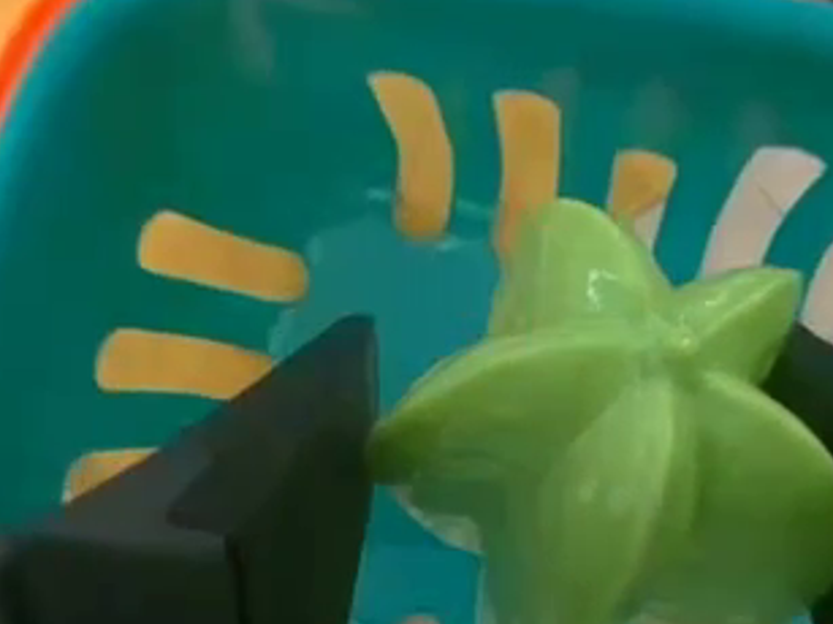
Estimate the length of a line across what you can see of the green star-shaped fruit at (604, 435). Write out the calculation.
Physical size ≈ 4.0 cm
Opposite edges: (391, 488), (765, 396)
Size in pixels = √((765 - 391)² + (488 - 396)²) = 385 px
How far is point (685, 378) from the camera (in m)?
0.08
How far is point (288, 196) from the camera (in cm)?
22.0
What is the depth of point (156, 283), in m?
0.20
